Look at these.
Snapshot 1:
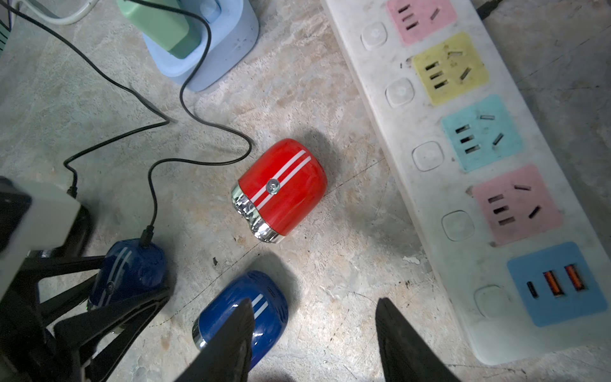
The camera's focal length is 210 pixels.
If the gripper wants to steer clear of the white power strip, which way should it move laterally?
left
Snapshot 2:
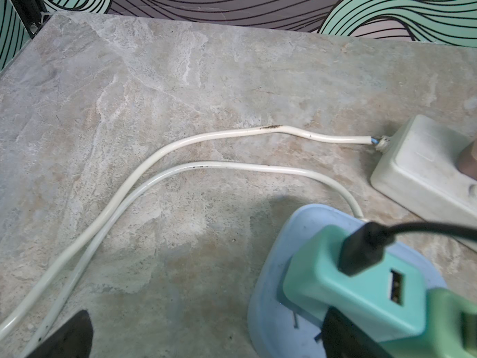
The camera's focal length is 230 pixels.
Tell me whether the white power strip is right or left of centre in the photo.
right
